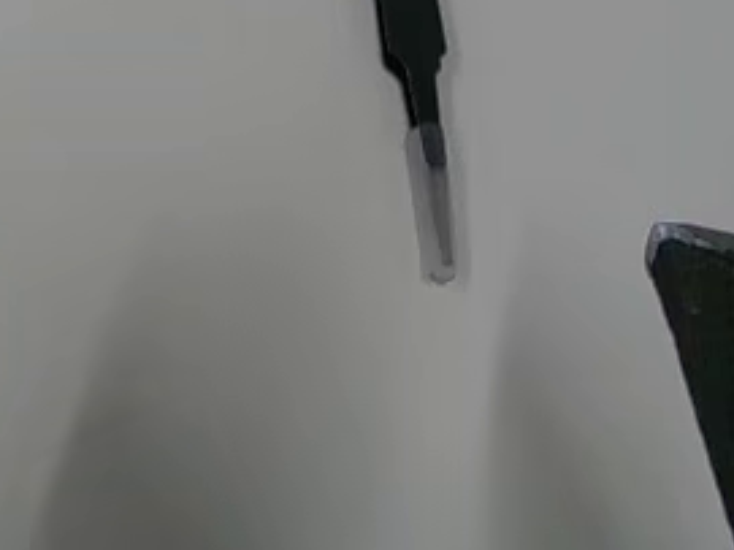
### Is pixel <350, 269> less than 0.35 metres away from where the picture was taken? (Y/N)
Y.

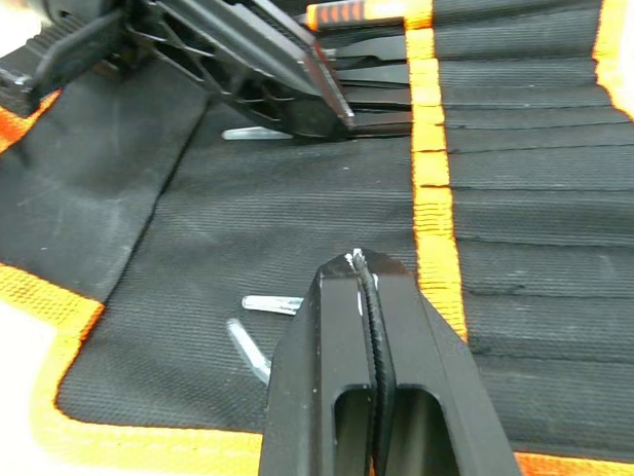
### Is pixel <440, 192> less than 0.3 metres away from where the picture was taken? (Y/N)
Y.

